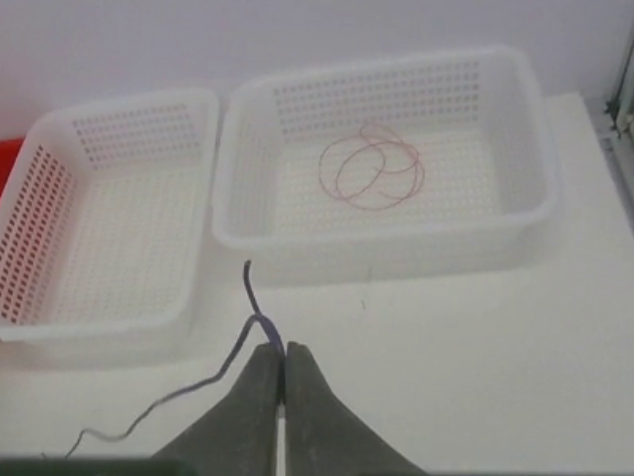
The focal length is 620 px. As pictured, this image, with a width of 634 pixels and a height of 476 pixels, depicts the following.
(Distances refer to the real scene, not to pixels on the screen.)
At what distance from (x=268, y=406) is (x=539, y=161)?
1.954ft

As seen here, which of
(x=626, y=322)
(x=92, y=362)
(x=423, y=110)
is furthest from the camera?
(x=423, y=110)

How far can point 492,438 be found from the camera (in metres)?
0.58

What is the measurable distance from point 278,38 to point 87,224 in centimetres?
35.4

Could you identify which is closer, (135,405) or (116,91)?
(135,405)

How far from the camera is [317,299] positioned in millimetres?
705

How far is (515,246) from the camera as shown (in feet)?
2.24

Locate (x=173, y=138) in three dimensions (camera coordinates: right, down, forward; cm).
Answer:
(-19.8, -13.7, 84.8)

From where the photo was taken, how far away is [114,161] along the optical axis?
87.4 cm

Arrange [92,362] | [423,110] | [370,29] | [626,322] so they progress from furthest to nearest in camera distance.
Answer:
[423,110], [370,29], [92,362], [626,322]

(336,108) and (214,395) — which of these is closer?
(214,395)

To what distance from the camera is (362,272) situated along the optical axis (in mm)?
707

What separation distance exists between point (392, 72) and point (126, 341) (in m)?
0.46

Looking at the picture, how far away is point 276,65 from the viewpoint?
79.1cm

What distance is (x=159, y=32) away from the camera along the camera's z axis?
2.452 feet

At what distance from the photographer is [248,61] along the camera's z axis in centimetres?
78.4

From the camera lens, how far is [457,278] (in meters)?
0.69

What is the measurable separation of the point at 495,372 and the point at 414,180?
0.27m

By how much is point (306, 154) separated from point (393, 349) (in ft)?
1.03

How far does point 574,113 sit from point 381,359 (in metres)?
0.43

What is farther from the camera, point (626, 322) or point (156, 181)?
point (156, 181)

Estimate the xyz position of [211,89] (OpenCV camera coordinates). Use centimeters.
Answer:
(-13.9, -19.4, 81.4)

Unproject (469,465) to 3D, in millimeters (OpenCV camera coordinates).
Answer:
(142, 211, 564)
